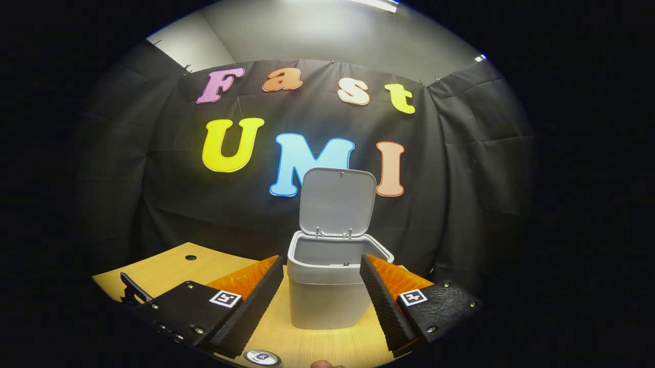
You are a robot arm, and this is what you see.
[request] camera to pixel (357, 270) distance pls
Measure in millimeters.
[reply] Maybe 226 mm.
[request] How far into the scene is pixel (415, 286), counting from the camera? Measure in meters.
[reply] Estimated at 0.078 m.
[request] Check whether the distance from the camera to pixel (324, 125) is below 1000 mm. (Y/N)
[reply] Y.
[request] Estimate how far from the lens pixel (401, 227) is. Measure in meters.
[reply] Somewhere near 0.731 m.
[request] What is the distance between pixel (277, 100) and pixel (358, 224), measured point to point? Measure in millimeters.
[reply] That's roughly 720 mm.
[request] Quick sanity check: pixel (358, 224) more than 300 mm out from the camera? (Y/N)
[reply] Y.
